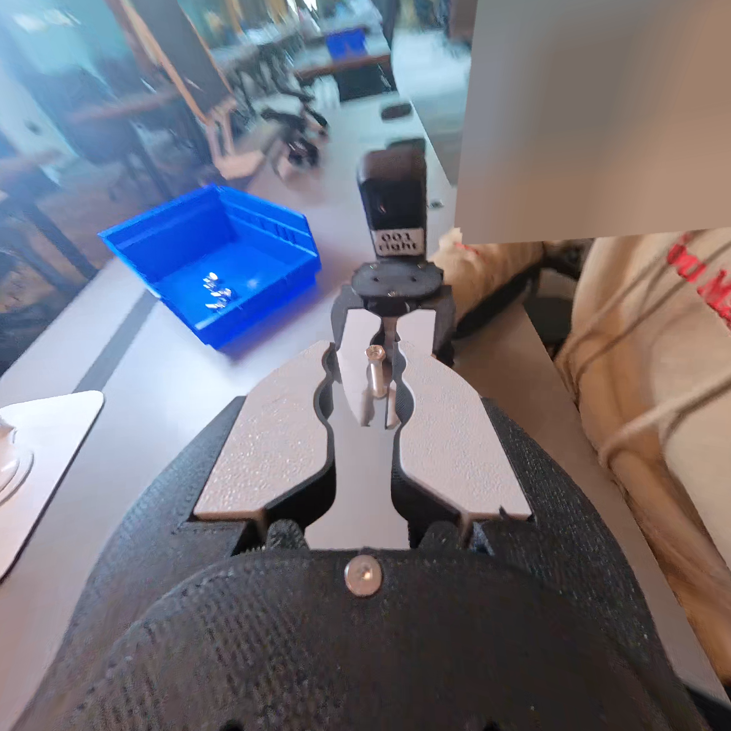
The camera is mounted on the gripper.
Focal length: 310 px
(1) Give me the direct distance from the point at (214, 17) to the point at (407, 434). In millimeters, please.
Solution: 7374
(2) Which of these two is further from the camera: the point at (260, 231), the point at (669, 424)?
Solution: point at (260, 231)
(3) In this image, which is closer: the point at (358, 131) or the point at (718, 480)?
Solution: point at (718, 480)
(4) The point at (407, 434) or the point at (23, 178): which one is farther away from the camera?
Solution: point at (23, 178)
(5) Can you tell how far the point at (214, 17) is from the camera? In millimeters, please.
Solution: 4658
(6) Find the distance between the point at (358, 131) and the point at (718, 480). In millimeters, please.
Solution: 1368
